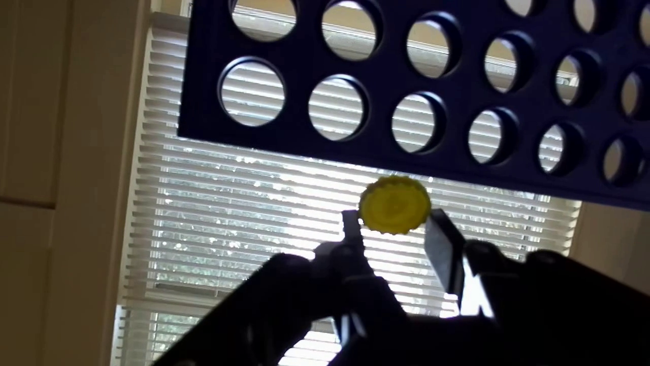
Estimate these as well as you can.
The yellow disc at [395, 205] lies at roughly 16 cm from the camera.
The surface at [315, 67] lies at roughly 15 cm from the camera.
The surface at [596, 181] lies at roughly 18 cm from the camera.
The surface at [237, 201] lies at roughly 75 cm from the camera.
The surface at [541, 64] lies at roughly 16 cm from the camera.
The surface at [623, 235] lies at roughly 80 cm from the camera.
